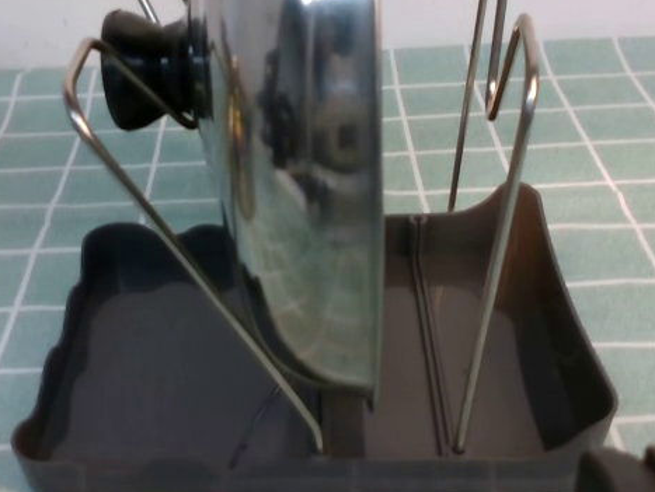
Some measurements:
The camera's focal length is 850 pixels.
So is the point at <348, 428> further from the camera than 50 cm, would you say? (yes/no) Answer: No.
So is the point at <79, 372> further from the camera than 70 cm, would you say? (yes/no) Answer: No.
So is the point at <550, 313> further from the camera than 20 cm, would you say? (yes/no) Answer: Yes.
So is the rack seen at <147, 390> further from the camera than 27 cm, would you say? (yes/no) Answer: Yes.
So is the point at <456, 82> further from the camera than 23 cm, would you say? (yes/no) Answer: Yes.
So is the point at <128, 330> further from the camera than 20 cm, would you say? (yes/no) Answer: Yes.
